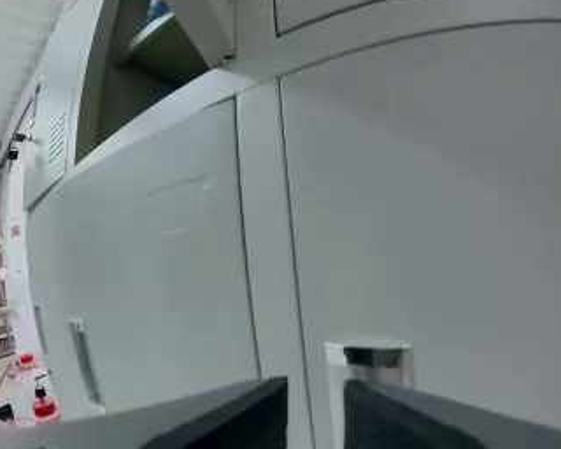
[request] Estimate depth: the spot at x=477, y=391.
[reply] 8.6 cm
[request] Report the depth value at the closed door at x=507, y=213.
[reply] 8.8 cm
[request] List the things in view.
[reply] cabinet doors, metallic handles, open compartment, bottles, gripper fingers
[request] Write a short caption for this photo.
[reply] Pale grey cabinets seen up close
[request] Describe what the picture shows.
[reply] A tilted close view of pale grey cabinets with recessed metallic handles, an open compartment at the top, bottles with red parts at the lower left, and dark gripper fingers at the bottom edge.
